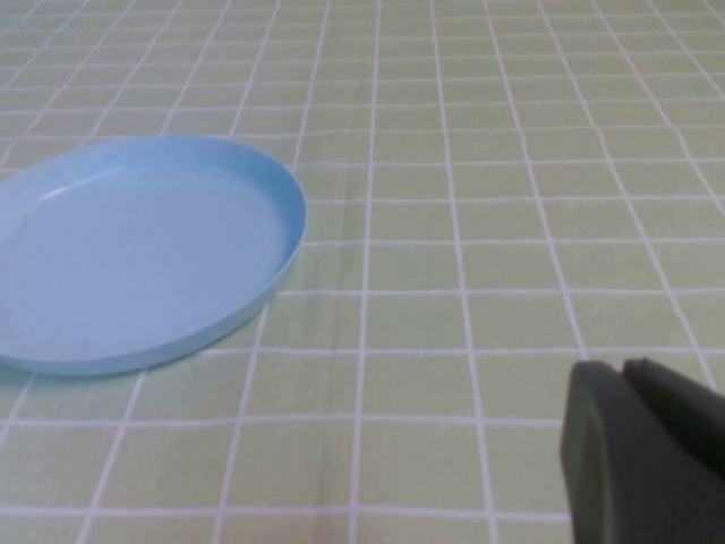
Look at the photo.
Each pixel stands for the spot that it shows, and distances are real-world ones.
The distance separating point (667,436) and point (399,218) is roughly 12.5 in.
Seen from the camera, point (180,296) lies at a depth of 13.8 in.
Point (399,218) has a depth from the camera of 15.7 in.
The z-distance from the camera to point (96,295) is 13.9 in.
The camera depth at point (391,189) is 16.6 in.
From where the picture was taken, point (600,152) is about 17.5 in away.
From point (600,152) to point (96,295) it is 12.5 in.
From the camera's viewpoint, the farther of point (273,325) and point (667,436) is point (273,325).
